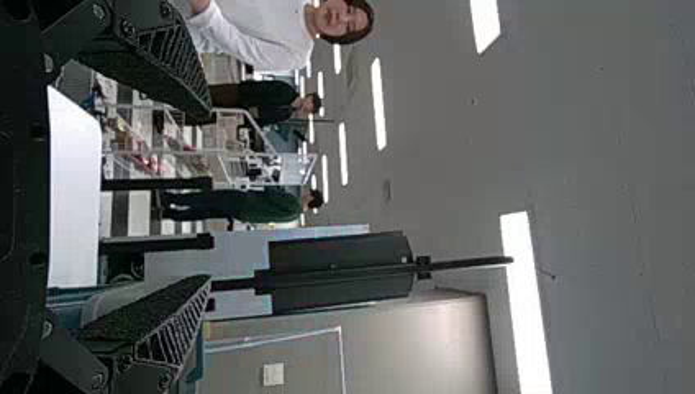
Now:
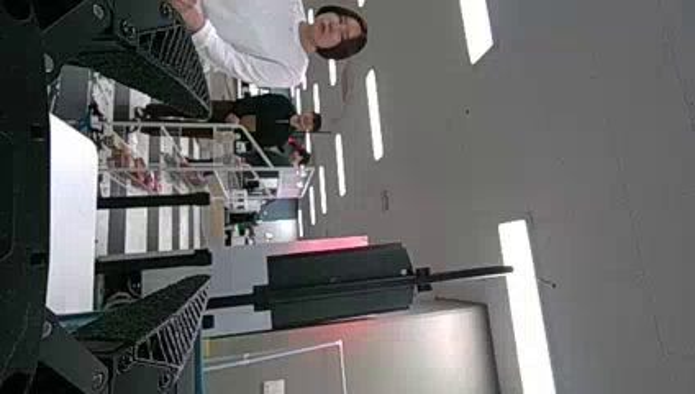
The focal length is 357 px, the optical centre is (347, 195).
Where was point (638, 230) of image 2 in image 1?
[640, 224]
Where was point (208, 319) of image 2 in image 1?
[210, 302]
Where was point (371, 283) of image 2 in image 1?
[371, 270]
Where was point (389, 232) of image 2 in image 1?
[391, 221]
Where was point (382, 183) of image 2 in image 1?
[385, 172]
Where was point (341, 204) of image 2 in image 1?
[343, 193]
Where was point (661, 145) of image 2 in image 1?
[667, 138]
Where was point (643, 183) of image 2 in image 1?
[647, 176]
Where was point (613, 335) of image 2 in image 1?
[610, 327]
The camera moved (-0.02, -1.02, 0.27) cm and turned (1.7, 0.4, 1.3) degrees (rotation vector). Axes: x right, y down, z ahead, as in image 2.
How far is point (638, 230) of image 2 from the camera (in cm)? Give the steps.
Match in image 1: (640, 224)
Lens distortion: small
Corrected for the turn = (640, 224) rotated by (-1.7, -0.4, -1.3) degrees = (637, 228)
Parallax in y = 228 − 230 = -2 px, too small to triangulate
Depth ≈ 151.0 cm
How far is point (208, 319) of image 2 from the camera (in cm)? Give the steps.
Match in image 1: (210, 302)
Lens distortion: small
Corrected for the turn = (210, 302) rotated by (-1.7, -0.4, -1.3) degrees = (208, 317)
Parallax in y = 317 − 319 = -2 px, too small to triangulate
Depth ≈ 175.4 cm
